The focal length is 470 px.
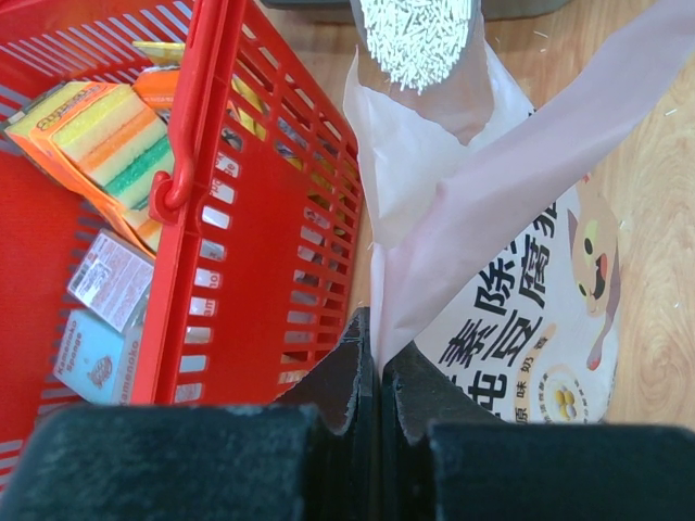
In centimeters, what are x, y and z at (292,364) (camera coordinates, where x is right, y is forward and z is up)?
(-3.9, 34.7, -7.6)

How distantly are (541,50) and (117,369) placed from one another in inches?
17.08

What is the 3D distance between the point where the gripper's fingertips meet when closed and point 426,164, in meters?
0.051

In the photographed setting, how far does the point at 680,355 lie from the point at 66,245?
0.525m

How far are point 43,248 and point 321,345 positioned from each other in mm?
275

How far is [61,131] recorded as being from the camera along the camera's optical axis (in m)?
0.347

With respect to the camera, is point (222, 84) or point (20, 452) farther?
point (20, 452)

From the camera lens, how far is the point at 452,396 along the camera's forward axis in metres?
0.085

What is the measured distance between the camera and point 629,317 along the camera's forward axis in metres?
0.325

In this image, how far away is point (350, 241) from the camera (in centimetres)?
42.4

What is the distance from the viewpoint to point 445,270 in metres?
0.113

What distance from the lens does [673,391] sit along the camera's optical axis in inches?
11.95

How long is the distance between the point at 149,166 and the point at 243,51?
0.146 metres

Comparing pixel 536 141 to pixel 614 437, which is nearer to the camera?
pixel 614 437

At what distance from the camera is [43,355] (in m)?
0.451

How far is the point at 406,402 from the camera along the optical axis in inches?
3.22

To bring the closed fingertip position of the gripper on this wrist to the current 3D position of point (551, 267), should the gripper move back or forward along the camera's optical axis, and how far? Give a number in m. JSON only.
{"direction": "forward", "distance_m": 0.053}

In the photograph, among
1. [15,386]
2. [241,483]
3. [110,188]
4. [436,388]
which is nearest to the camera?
[241,483]

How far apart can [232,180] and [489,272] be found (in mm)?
158

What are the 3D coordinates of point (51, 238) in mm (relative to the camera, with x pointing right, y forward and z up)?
(-272, 451, 20)

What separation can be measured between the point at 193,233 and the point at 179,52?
17.0 cm

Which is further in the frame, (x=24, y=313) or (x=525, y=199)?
(x=24, y=313)

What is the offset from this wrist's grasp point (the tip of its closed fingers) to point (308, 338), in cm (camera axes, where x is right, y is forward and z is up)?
(-3.9, 21.7, -4.1)

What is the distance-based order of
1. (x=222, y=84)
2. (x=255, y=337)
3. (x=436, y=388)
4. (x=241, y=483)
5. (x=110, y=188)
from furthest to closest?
(x=110, y=188) → (x=255, y=337) → (x=222, y=84) → (x=436, y=388) → (x=241, y=483)

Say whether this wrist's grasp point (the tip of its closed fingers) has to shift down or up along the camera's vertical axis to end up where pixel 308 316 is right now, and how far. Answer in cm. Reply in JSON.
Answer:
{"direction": "down", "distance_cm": 2.4}

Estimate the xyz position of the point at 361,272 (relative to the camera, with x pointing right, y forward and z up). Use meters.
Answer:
(0.014, 0.437, -0.012)

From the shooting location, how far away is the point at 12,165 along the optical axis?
42.3cm
